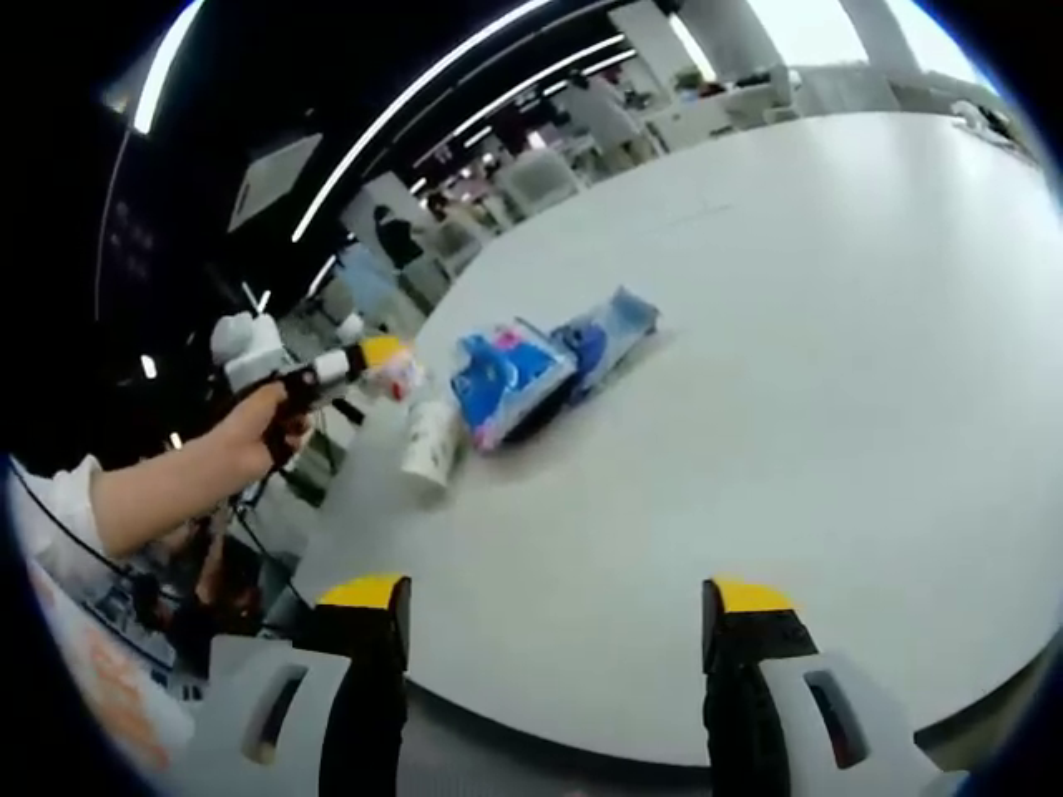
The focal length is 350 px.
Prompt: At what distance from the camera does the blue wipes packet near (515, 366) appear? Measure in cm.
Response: 29.6 centimetres

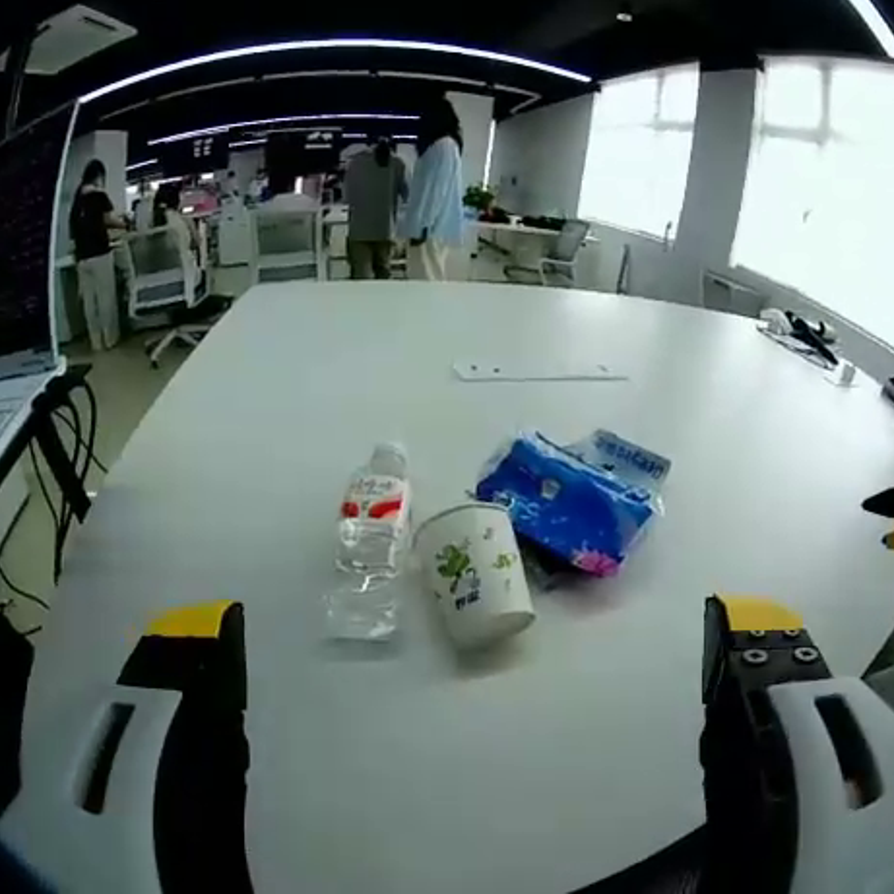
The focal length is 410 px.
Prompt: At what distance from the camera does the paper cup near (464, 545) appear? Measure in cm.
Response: 25.2 centimetres

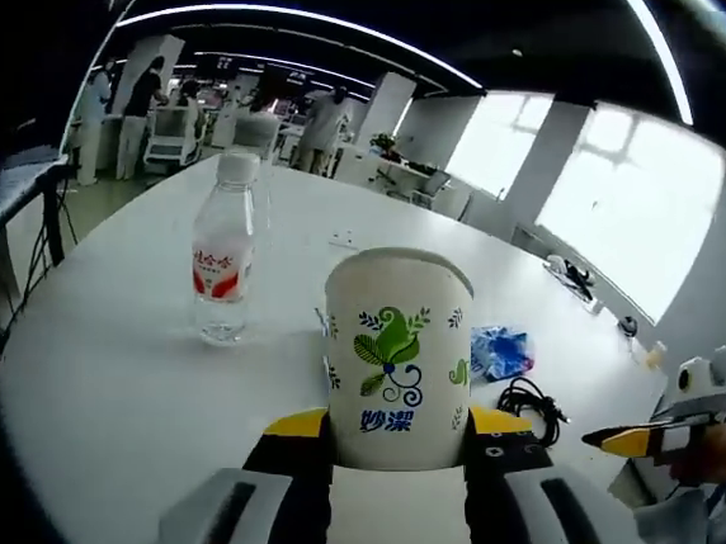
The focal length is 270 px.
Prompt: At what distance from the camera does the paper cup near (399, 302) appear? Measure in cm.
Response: 9.3 centimetres

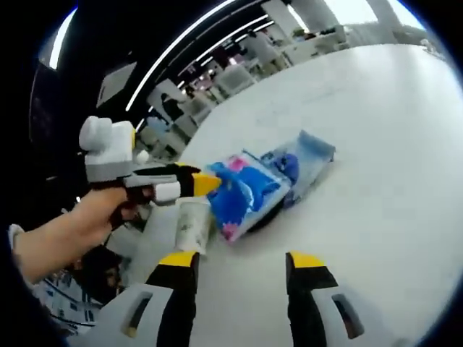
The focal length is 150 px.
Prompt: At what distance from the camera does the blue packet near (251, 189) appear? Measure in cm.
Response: 18.9 centimetres

